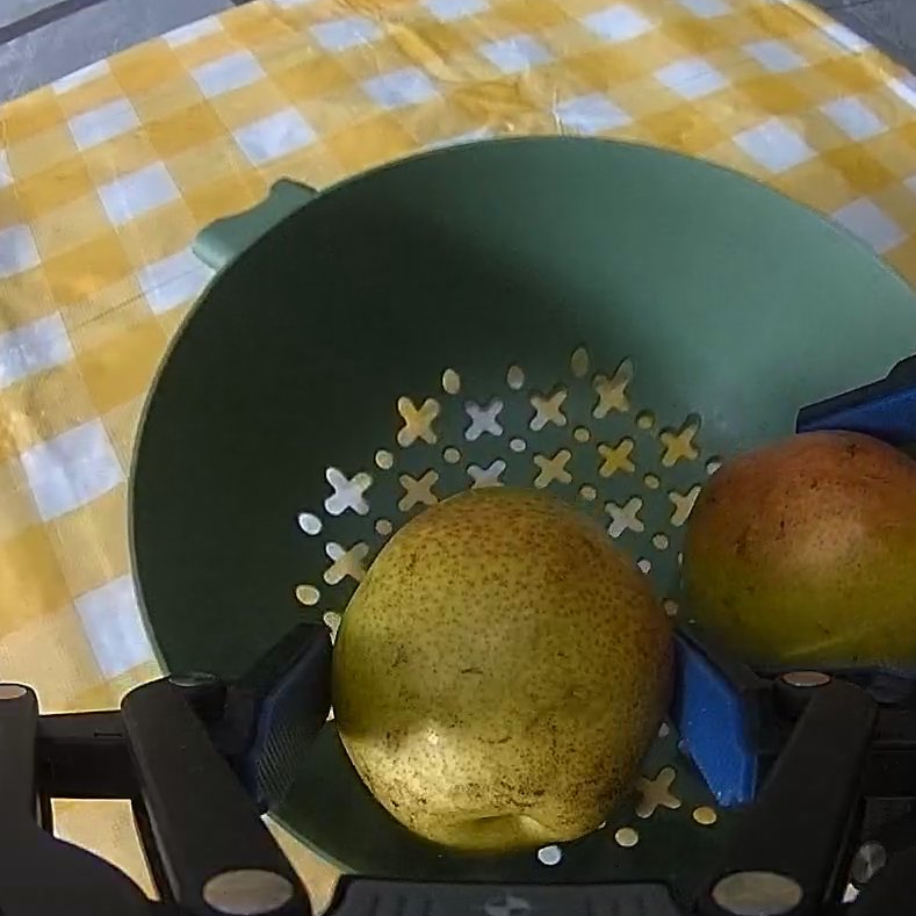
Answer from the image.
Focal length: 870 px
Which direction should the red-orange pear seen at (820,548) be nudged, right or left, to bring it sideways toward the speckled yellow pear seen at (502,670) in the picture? left
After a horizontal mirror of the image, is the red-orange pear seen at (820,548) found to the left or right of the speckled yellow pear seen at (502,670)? left
